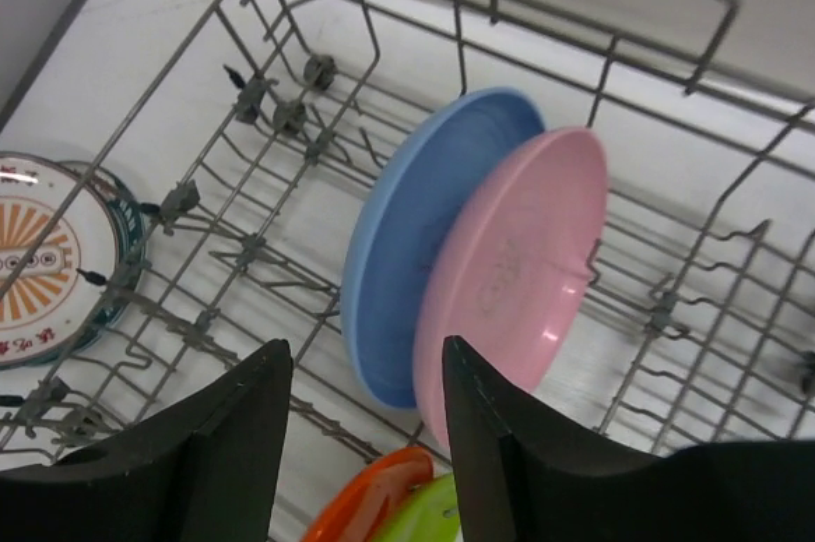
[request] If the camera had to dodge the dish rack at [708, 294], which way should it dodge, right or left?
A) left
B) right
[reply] A)
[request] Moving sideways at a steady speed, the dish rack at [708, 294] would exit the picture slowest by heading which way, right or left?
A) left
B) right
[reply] A)
